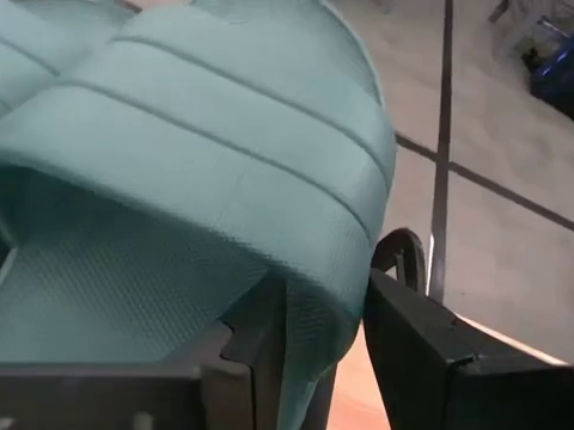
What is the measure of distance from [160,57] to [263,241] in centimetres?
5.8

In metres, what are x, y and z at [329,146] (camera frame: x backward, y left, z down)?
(-0.102, -0.011, -0.018)

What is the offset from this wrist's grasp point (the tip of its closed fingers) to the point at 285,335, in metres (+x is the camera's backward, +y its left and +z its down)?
(0.013, 0.011, 0.011)

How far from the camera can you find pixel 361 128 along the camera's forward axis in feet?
0.353

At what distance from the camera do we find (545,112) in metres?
2.654

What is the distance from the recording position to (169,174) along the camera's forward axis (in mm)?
87

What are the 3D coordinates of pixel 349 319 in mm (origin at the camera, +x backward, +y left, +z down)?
(-90, -15, 24)

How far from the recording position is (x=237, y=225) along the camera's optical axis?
0.085 metres

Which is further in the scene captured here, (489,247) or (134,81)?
(489,247)

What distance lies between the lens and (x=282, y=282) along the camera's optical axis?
9.5 centimetres

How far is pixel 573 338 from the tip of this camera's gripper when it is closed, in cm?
198.7

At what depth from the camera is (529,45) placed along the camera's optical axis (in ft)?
9.604

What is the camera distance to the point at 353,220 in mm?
95

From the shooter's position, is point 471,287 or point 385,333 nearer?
point 385,333

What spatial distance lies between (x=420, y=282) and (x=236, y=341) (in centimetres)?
30.9

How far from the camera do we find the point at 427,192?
179.2 cm

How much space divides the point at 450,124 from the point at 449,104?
184 mm

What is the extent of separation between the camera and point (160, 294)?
0.102 meters

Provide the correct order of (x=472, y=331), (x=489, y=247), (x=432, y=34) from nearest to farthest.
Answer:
1. (x=472, y=331)
2. (x=489, y=247)
3. (x=432, y=34)

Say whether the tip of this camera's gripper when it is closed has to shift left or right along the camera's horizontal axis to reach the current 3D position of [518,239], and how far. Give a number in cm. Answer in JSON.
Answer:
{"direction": "right", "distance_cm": 108.7}

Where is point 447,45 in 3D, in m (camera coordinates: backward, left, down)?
(-2.668, -1.106, -1.163)

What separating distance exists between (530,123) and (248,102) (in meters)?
2.916

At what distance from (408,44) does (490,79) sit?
0.646m

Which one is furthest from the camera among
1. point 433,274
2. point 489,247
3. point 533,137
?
point 533,137

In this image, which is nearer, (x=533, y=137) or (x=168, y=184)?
(x=168, y=184)

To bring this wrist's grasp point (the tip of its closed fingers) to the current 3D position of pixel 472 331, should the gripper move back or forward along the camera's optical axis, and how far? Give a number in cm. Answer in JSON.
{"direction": "back", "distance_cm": 4.0}

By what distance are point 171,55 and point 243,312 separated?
0.071 m
